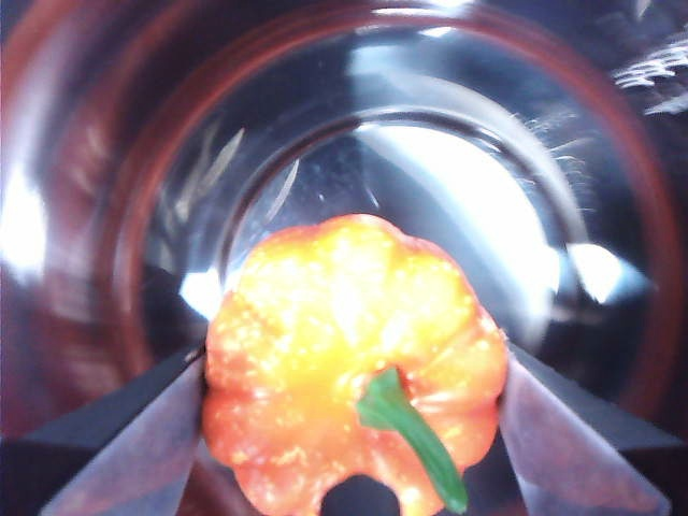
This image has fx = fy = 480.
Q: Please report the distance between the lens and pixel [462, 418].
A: It's 105 mm away.
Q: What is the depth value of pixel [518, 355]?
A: 120 mm, roughly.
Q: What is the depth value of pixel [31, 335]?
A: Pixel [31, 335] sits about 130 mm away.
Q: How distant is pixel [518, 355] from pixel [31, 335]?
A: Around 127 mm, point to point.
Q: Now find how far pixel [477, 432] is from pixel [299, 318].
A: The distance is about 47 mm.
